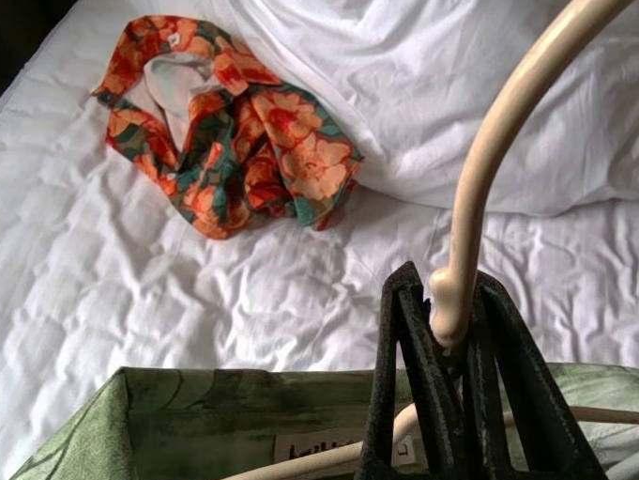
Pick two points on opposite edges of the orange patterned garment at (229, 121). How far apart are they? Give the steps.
Real size: about 22.5 cm
Endpoints: (170, 199), (268, 70)
Size in the image = sqrt((268 - 170)^2 + (199 - 70)^2) = 162 px
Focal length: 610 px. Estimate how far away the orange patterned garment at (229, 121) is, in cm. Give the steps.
Distance from the camera = focal length * real size / size in the image = 610 * 22.5 / 162 = 84.7 cm
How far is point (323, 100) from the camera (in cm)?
82.8
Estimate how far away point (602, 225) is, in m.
0.878
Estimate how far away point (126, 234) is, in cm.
80.7
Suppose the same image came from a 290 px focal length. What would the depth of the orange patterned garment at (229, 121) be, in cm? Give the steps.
Distance from the camera = focal length * real size / size in the image = 290 * 22.5 / 162 = 40.3 cm
